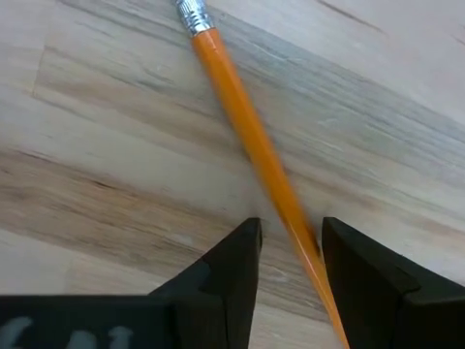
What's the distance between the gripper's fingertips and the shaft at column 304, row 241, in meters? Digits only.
0.009
